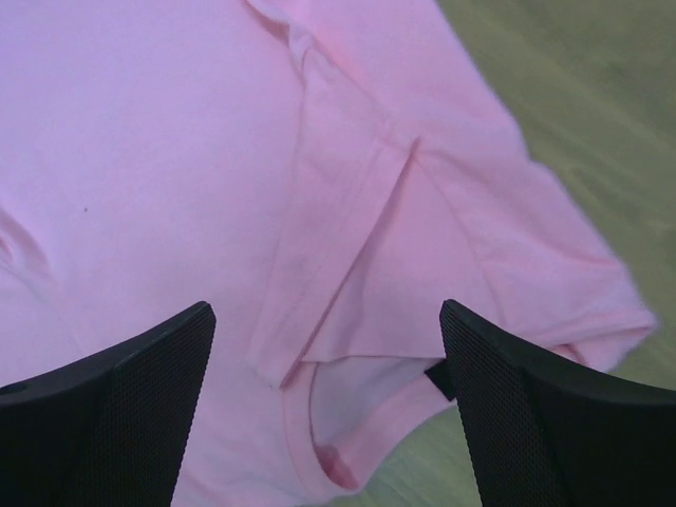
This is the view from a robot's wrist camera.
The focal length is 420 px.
Quick one: depth of the spot at pixel column 444, row 240?
~9.4 inches
Quick one: depth of the spot at pixel column 375, row 446?
~9.3 inches
Quick one: depth of the spot at pixel column 468, row 475?
~9.0 inches
Quick one: depth of the spot at pixel column 552, row 237?
~9.1 inches
Quick one: depth of the spot at pixel column 174, row 325?
~4.7 inches
Quick one: depth of the spot at pixel column 214, row 195?
~10.1 inches
What is the direct line distance between the spot at pixel column 468, row 475 and the spot at pixel column 444, row 240?
~5.2 inches
Checking: how far is the spot at pixel column 269, row 43 from my camera right now?
~10.1 inches
